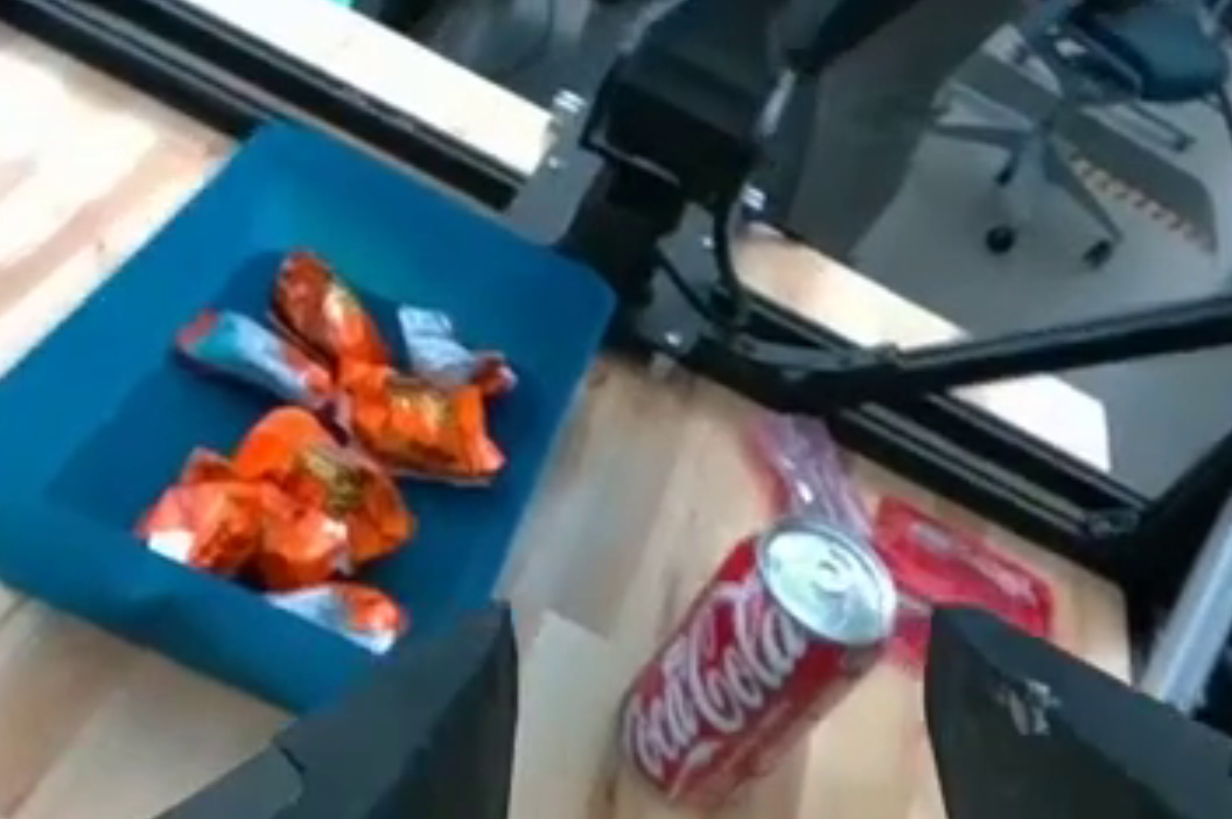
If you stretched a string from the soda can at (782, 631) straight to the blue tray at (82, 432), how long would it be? Roughly 29.3 cm in a straight line.
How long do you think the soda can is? around 12.7 cm
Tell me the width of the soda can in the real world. Maybe 5.8 cm.
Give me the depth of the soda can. Approximately 38.5 cm.
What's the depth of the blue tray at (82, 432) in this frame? Somewhere near 46.0 cm.
